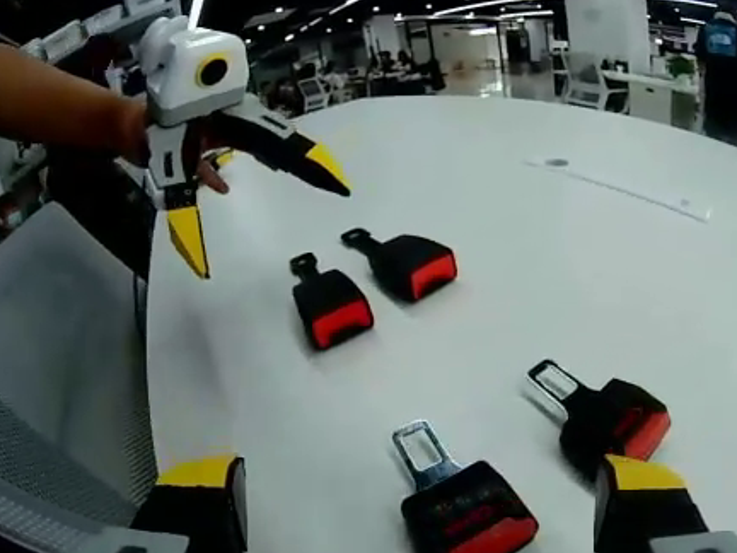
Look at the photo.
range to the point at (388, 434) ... 20.2 centimeters
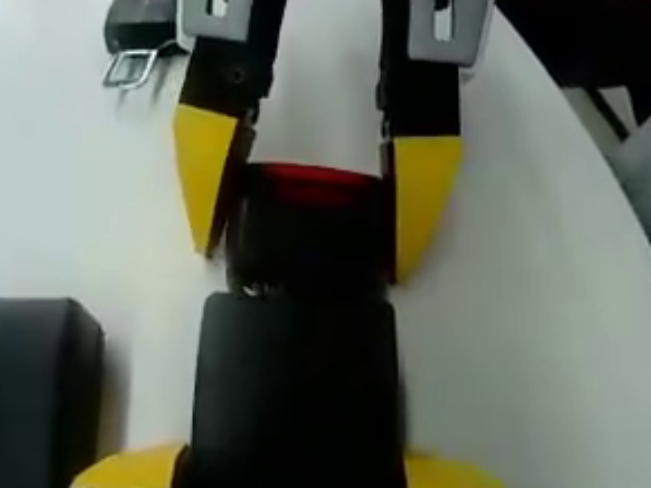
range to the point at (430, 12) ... 13.4 centimeters
